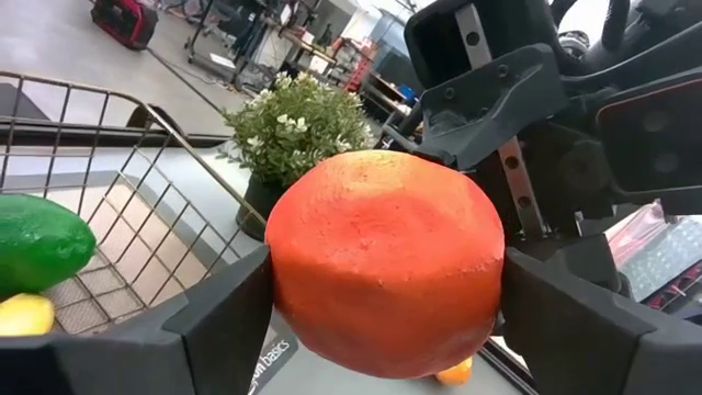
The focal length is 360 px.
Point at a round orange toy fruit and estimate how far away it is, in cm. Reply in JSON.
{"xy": [383, 263], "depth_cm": 8.5}
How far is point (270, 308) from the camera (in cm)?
9.7
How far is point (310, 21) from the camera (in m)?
4.425
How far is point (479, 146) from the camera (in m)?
0.122
